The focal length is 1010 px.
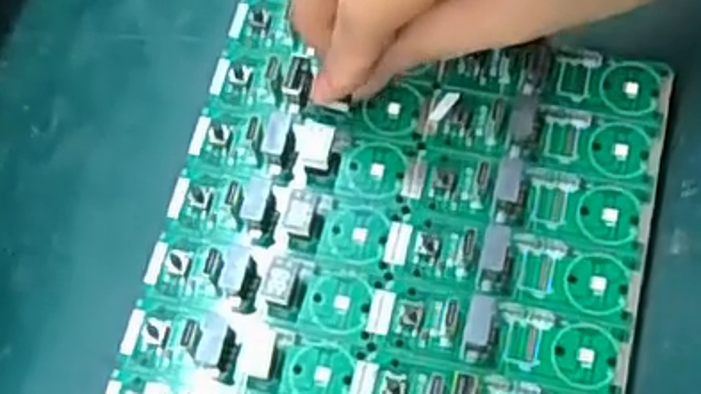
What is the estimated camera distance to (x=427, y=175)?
0.991 feet

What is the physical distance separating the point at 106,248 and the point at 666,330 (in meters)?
0.172

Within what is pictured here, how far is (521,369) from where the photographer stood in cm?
27.5

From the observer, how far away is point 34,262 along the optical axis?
1.023 ft

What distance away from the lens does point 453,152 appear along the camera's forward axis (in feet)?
0.997

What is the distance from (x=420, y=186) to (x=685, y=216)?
8.2 centimetres

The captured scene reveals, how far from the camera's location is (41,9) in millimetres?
351

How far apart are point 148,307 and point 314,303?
0.048 metres

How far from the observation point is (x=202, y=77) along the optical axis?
0.339 meters

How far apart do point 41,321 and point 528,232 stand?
0.488ft

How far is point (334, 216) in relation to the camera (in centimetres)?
29.8

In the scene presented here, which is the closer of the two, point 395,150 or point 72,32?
point 395,150

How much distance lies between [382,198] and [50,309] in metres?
0.107

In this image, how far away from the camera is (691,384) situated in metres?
0.286

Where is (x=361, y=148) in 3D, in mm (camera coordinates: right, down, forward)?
(3, -14, 307)

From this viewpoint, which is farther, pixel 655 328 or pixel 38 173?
pixel 38 173

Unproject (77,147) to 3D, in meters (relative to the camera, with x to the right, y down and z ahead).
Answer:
(-0.089, -0.016, 0.329)

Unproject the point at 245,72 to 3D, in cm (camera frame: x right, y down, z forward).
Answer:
(-3.3, -3.9, 31.8)

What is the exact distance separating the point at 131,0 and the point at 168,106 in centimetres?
4.3

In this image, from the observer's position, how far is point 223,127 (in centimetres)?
31.0
